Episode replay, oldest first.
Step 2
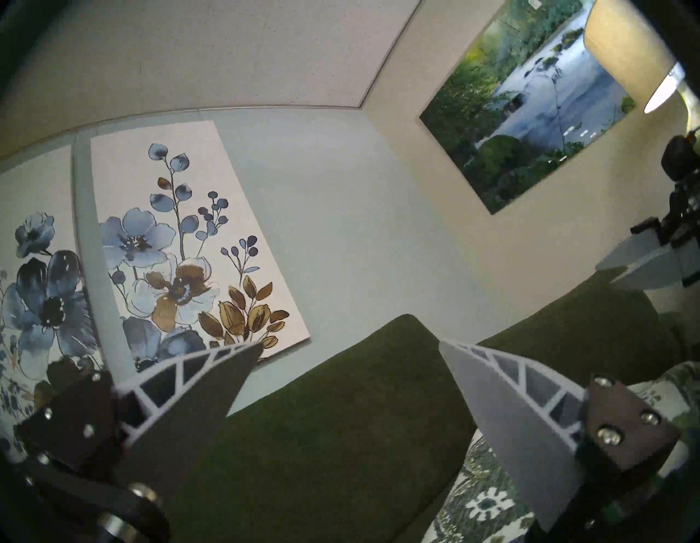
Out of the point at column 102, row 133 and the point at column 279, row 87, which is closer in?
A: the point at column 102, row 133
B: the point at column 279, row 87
A
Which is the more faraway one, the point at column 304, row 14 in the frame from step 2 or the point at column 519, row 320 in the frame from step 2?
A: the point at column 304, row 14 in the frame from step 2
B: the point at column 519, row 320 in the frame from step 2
B
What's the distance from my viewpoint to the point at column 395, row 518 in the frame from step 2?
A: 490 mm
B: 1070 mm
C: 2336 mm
A
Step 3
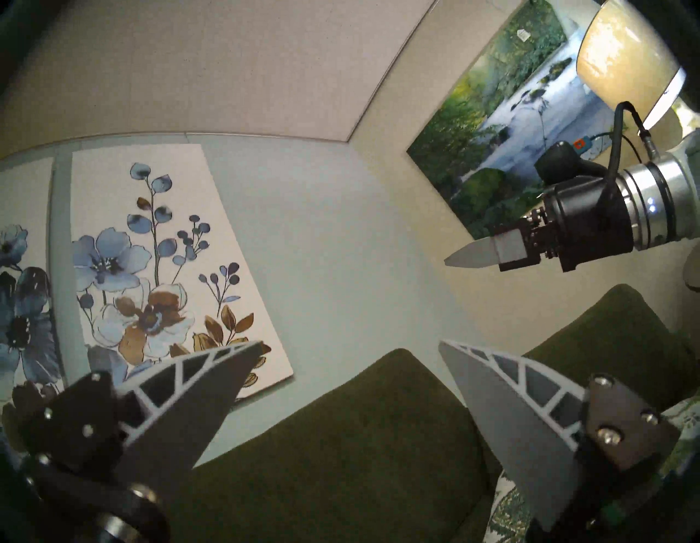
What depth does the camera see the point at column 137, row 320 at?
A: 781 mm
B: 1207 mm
A
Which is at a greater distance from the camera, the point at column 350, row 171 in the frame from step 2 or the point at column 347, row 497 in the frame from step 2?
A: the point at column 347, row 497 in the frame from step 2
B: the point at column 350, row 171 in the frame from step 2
B
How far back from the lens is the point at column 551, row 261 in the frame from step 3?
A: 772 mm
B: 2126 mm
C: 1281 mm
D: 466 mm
C
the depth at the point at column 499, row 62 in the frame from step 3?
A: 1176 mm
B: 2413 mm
A
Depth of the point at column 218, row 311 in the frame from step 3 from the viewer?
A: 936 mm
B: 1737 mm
A
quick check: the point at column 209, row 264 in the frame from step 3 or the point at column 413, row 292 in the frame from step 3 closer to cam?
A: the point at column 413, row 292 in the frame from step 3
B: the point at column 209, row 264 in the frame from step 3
B
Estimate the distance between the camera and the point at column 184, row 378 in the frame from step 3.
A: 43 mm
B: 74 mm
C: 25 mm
B
